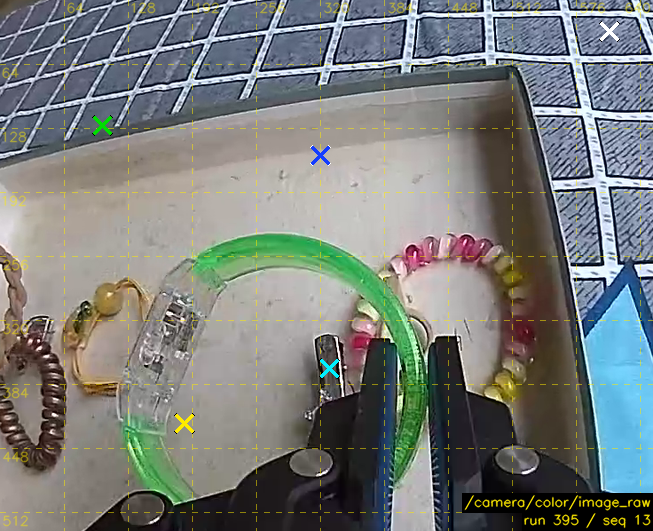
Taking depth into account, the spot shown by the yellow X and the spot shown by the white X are 11 in apart.
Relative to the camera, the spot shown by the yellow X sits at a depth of 8 in.
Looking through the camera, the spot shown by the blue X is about 9 in away.
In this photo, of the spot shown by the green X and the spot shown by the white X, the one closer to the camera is the spot shown by the white X.
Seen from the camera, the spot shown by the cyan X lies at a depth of 7 in.
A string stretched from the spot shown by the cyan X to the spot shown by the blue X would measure 4 in.
